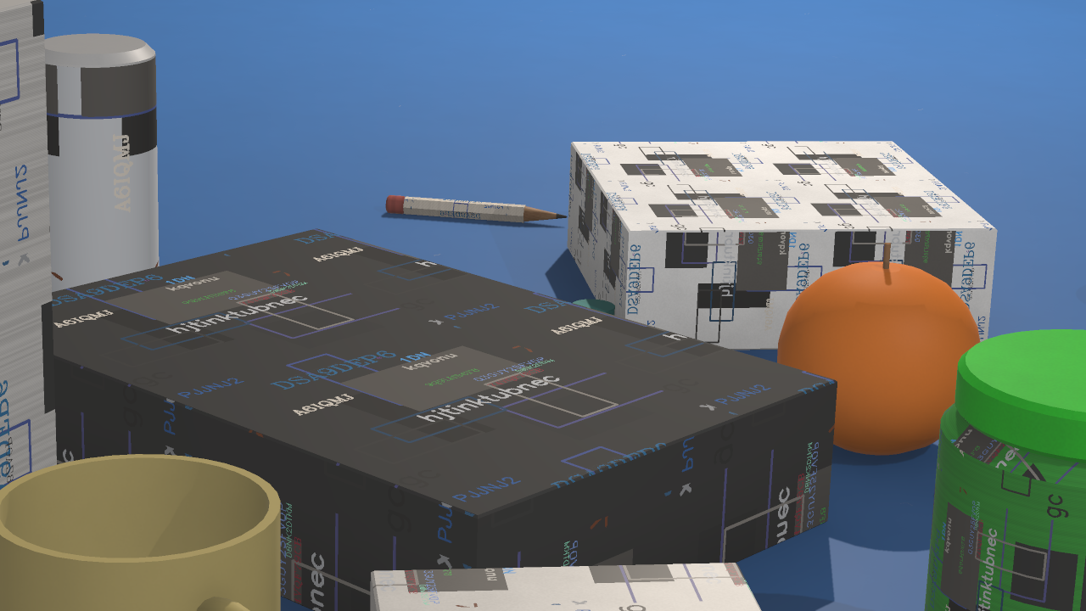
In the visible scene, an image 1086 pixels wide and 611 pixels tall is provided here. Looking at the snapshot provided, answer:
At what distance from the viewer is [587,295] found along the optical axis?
1172mm

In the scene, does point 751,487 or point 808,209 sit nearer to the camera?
point 751,487

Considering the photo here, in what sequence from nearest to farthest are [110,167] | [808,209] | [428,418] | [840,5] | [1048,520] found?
1. [1048,520]
2. [428,418]
3. [110,167]
4. [808,209]
5. [840,5]

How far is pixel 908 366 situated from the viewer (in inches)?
36.78

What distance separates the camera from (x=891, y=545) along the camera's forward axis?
2.906ft

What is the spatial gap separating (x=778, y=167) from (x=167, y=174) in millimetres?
371

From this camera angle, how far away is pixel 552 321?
94.5 cm

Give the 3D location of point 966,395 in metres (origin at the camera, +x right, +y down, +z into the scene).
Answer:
(0.121, 0.026, 0.697)

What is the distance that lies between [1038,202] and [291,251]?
520mm

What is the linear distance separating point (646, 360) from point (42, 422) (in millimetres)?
242

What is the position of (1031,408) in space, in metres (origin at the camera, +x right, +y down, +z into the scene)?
(0.135, 0.029, 0.675)

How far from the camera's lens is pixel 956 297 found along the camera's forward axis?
3.153 ft

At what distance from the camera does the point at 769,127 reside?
1.53 m

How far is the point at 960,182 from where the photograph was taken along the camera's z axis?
4.635 feet

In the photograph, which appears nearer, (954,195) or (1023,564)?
(1023,564)

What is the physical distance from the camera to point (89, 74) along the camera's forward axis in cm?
102.0

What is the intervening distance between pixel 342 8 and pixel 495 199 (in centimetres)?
58.4
